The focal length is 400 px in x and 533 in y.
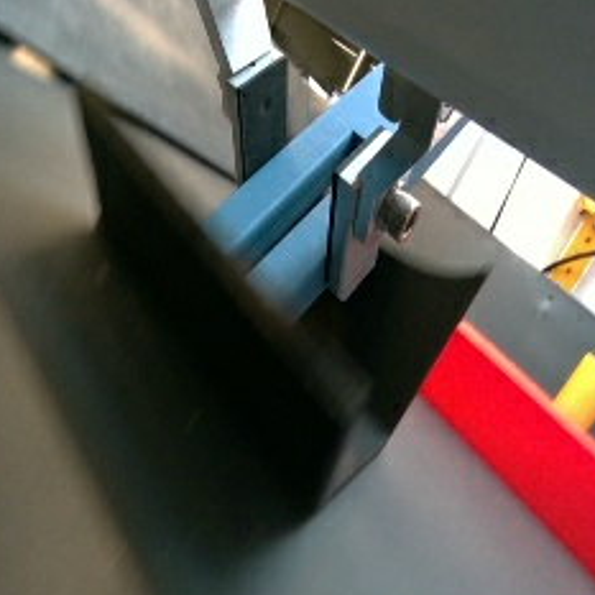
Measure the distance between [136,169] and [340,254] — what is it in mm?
62

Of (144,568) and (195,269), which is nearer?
(144,568)

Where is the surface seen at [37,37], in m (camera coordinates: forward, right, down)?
(0.263, -0.177, -0.133)

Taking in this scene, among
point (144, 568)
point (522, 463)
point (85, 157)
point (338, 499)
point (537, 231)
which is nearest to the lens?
point (144, 568)

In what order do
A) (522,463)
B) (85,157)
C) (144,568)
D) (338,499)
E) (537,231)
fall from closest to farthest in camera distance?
(144,568)
(338,499)
(85,157)
(522,463)
(537,231)

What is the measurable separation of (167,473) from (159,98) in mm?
335

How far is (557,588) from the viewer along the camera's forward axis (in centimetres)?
20.2

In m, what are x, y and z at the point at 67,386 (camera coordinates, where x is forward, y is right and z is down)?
(0.088, -0.052, 0.015)

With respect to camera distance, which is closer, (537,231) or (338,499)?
(338,499)

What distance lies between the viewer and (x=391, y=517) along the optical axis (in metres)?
0.144

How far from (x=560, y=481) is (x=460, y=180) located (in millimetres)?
525

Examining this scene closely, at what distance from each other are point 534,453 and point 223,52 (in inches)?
10.80

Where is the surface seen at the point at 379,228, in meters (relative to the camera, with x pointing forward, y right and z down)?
(0.116, 0.023, -0.015)

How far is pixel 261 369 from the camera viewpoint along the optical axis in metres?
0.099

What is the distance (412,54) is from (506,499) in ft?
0.844

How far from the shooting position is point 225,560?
0.084 m

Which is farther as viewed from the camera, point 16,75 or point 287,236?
point 16,75

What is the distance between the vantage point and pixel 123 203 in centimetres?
12.7

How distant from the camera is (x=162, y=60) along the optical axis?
37.2cm

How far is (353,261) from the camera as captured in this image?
0.124m

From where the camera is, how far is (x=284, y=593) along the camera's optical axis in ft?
0.286

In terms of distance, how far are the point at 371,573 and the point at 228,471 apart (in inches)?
1.85

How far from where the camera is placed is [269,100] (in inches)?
5.34
